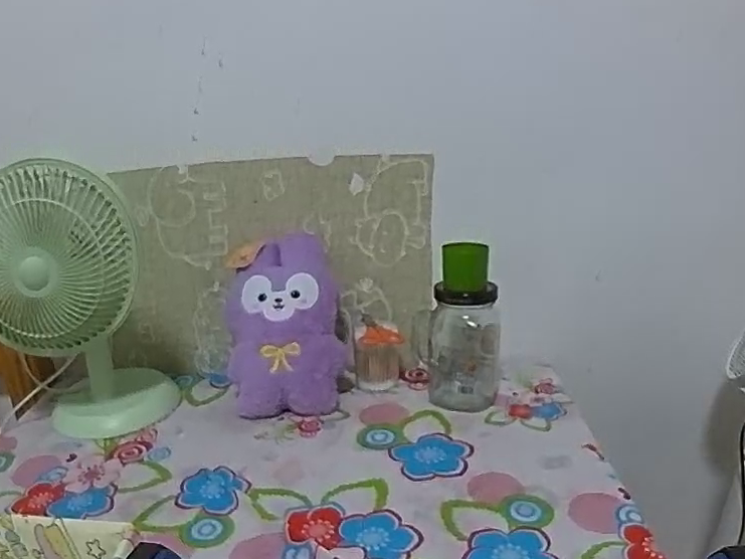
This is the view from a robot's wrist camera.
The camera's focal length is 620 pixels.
**Which should a helper touch first if told to work through the objects from right to left in this photo, the purple plush toy or the green desk fan?
A) the green desk fan
B) the purple plush toy**
B) the purple plush toy

**If the image were rotated by 180 degrees, would the purple plush toy lie to the right or left of the green desk fan?
A) right
B) left**
B) left

**Suppose a haze effect is added that grows stronger toward the top of the picture; which of the green lid or the purple plush toy looks hazier?
A) the purple plush toy
B) the green lid**
B) the green lid

